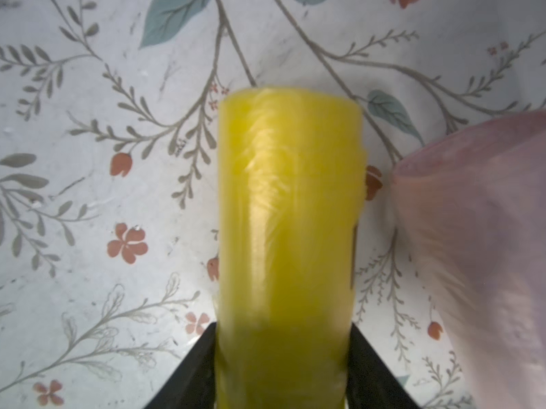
How much farther the point at x=419, y=338 is than the point at x=85, y=121 from the camera: 0.020 m.
Judging by eye, the point at x=97, y=311 is 0.103 m from the camera.
A straight line from the point at x=391, y=172 to the point at x=361, y=227 would be 0.025 m long.
The camera is separated from the point at x=391, y=172 by 0.098 m.
The point at x=361, y=227 is at a depth of 0.101 m.
Looking through the camera, the point at x=267, y=64 is about 0.090 m away.
Relative to the camera, the point at x=154, y=287 sits at a depth of 0.103 m.
